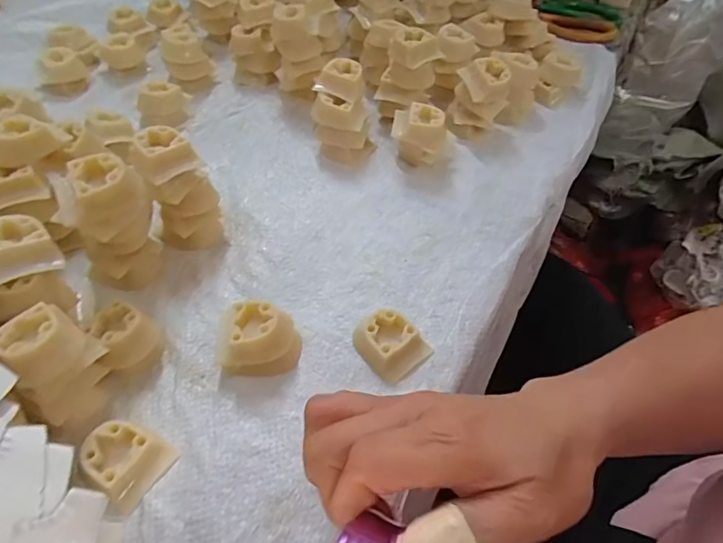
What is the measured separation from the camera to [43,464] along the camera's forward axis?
0.202m

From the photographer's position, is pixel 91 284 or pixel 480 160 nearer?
pixel 91 284

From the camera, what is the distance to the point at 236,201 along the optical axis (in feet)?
1.328

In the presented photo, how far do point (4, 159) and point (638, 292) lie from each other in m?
1.268

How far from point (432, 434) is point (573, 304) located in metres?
0.614

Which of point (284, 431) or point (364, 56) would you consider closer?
point (284, 431)

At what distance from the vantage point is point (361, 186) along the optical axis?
1.399ft

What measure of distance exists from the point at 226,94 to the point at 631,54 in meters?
0.695

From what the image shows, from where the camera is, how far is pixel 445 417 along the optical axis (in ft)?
0.610

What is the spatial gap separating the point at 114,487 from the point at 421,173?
1.063 ft

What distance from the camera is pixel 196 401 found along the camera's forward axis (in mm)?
298

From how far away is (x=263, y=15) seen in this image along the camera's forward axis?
1.678ft

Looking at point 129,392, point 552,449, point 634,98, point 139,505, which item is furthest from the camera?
point 634,98

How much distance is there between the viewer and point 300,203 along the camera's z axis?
1.338 feet

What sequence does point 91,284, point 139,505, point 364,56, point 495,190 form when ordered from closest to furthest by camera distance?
point 139,505 < point 91,284 < point 495,190 < point 364,56

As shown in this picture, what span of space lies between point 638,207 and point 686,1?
1.497 feet

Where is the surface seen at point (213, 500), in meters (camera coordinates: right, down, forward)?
(-0.077, 0.119, 0.261)

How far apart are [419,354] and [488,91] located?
252 mm

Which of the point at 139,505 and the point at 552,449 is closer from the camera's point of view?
the point at 552,449

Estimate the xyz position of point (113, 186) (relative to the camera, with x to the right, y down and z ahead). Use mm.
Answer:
(-139, -48, 281)

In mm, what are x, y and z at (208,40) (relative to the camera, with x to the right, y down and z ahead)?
(-176, -266, 576)

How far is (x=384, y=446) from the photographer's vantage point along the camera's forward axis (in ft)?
0.592

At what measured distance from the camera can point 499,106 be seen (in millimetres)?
457
